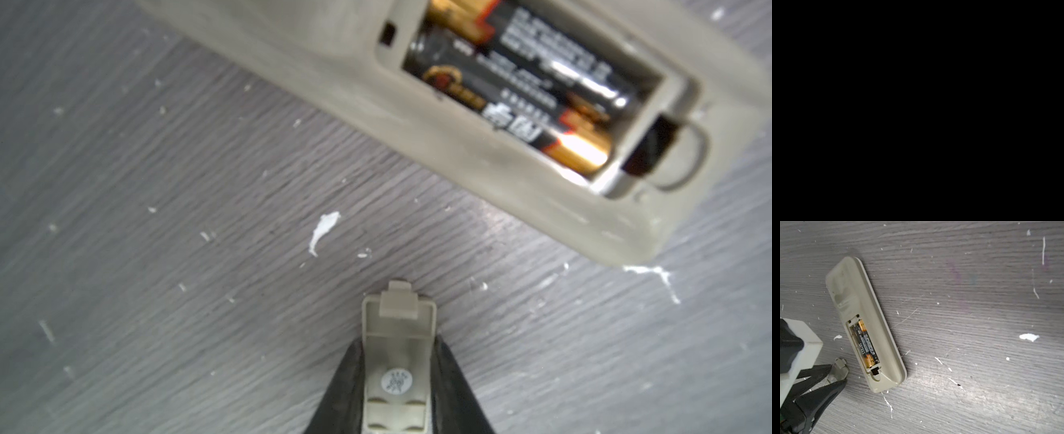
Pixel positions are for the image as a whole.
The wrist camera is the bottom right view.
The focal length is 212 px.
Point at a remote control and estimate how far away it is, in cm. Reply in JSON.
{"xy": [850, 293], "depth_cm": 21.3}
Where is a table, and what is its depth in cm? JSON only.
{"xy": [1053, 293], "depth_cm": 15.0}
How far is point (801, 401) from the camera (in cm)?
21.9
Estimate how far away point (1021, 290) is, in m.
0.159
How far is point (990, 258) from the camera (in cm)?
16.4
